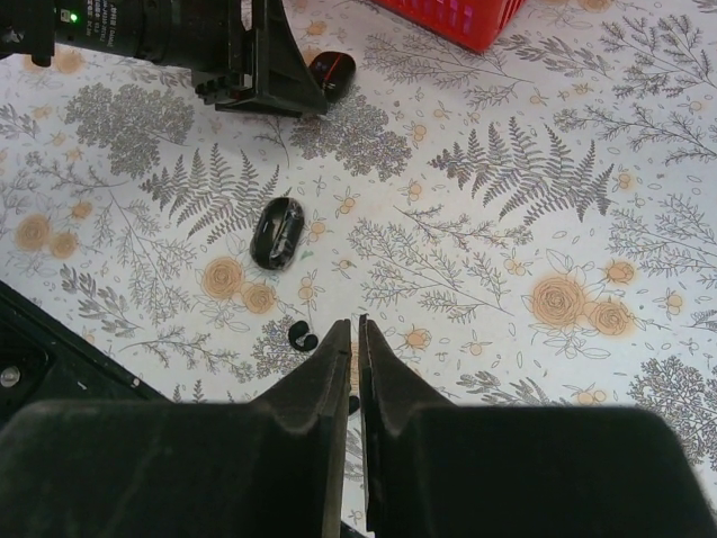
Question: Can you tell how far the spot at (x=579, y=88) is from the camera?
Answer: From the viewpoint of this photo, the spot at (x=579, y=88) is 404 millimetres away.

Question: Checking: how far is the spot at (x=69, y=140) from my camera right now?
Answer: The spot at (x=69, y=140) lies at roughly 470 millimetres from the camera.

Question: how far is it the spot at (x=322, y=368) to the spot at (x=579, y=88)
Answer: Taking depth into account, the spot at (x=322, y=368) and the spot at (x=579, y=88) are 414 millimetres apart.

Question: From where this photo was taken, how far away is the spot at (x=101, y=359)?
Answer: Looking through the camera, the spot at (x=101, y=359) is about 403 millimetres away.

Question: Quick one: depth of the spot at (x=322, y=368)?
Answer: The camera is separated from the spot at (x=322, y=368) by 103 millimetres.

Question: What distance is the spot at (x=296, y=205) from the camera at?
Answer: The distance between the lens and the spot at (x=296, y=205) is 389 millimetres.

Question: Does the spot at (x=65, y=220) fall at a range of less than 1100 millimetres from the camera? Return a boolean.
Answer: True

